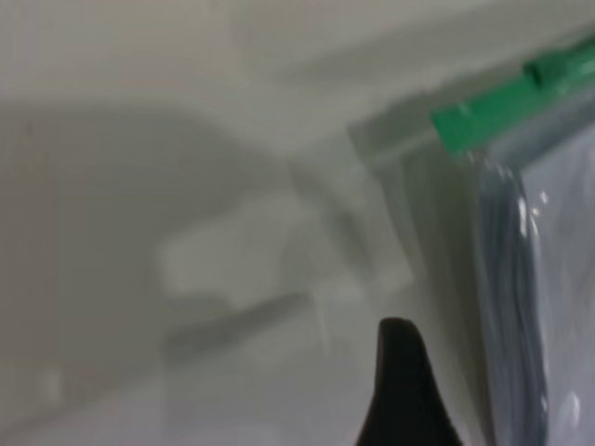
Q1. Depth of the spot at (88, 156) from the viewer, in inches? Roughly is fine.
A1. Approximately 6 in.

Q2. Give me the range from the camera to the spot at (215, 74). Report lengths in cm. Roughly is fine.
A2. Approximately 16 cm.

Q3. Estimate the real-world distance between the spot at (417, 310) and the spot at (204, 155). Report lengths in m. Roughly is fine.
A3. Approximately 0.09 m.

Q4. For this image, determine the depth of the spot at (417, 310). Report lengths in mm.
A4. Approximately 192 mm.

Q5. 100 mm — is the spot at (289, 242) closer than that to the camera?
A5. Nope.

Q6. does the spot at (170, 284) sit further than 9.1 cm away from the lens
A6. Yep.

